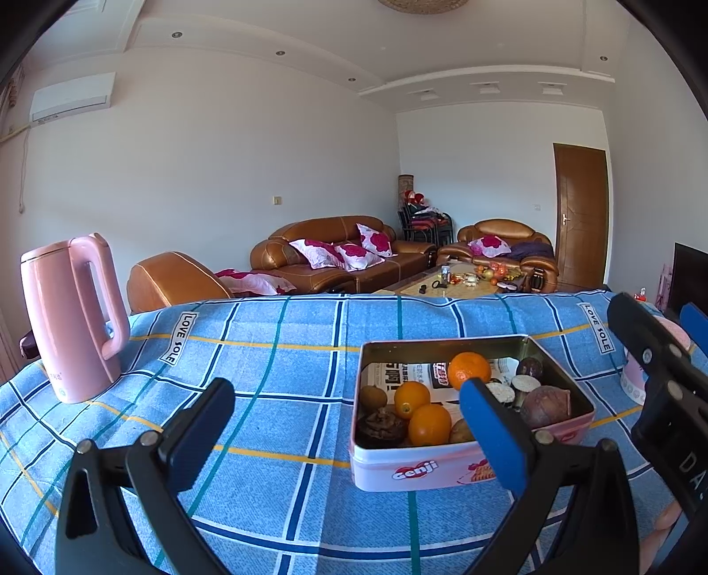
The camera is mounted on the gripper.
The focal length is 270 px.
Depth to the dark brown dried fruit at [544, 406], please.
about 158 mm

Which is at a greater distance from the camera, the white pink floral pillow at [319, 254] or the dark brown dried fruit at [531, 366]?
the white pink floral pillow

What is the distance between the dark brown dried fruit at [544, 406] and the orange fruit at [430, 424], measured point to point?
about 96 mm

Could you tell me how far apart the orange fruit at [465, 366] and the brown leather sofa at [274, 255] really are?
about 2281 mm

